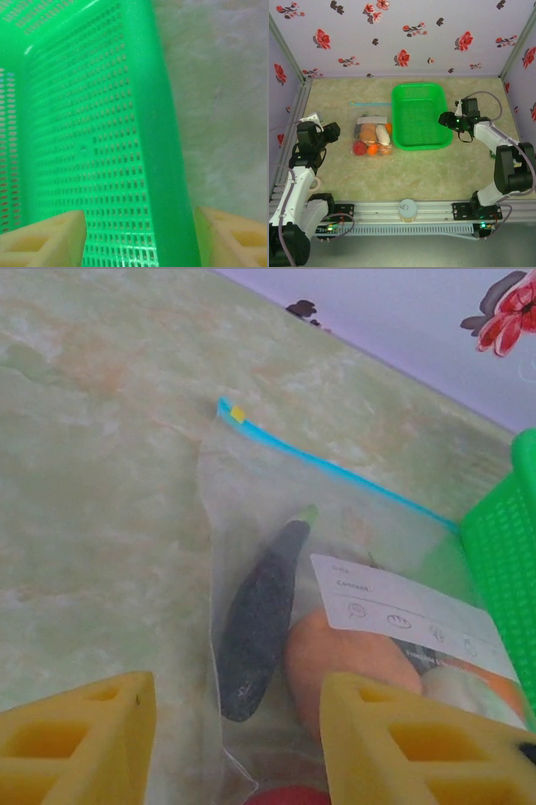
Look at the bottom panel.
- Estimate the camera's range to the bag at x=249, y=503. Measure in cm. Tell me briefly.
- Roughly 34.5 cm from the viewpoint.
- Gripper aimed at the bag at x=249, y=503, within 4 cm? (Y/N)
- N
